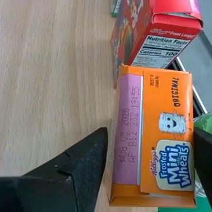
1. Depth estimate for the orange box at (153, 141), please.
9 cm
